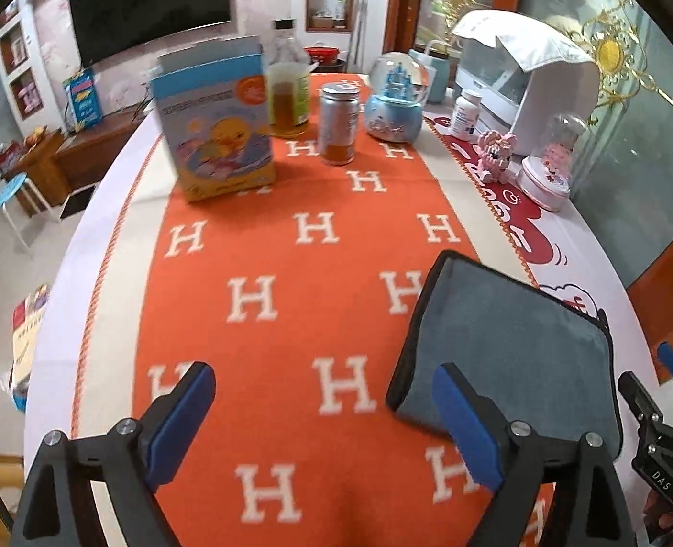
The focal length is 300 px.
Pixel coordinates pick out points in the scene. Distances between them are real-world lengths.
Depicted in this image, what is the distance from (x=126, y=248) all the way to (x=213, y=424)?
24.2 cm

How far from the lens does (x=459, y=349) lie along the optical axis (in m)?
0.24

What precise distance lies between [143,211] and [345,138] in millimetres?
292

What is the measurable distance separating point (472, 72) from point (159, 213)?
0.66 metres

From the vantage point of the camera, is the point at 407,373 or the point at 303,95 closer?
the point at 407,373

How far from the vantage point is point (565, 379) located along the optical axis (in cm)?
22.8

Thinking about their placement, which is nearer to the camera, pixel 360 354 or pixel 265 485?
pixel 265 485

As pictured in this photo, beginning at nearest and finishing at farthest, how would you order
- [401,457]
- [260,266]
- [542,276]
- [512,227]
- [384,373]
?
[401,457], [384,373], [260,266], [542,276], [512,227]

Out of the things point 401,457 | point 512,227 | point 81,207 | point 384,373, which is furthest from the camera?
point 81,207

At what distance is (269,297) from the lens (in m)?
0.27

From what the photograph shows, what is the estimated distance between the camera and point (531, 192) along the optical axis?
0.41 meters

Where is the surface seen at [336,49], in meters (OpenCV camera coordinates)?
(0.017, -1.301, 1.343)

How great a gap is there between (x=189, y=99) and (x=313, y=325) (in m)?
0.26

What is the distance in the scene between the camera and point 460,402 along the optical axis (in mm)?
86

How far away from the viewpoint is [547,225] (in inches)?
15.17

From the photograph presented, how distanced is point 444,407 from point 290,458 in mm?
150

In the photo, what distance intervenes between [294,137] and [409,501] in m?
0.50

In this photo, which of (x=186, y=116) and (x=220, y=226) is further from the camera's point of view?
(x=220, y=226)

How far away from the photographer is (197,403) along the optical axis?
0.290ft

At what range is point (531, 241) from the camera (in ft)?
1.17

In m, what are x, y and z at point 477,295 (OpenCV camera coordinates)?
(0.146, 0.021, 0.279)

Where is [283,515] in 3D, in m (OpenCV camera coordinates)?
(-0.037, 0.180, 0.162)

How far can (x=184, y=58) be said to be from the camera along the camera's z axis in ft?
0.70
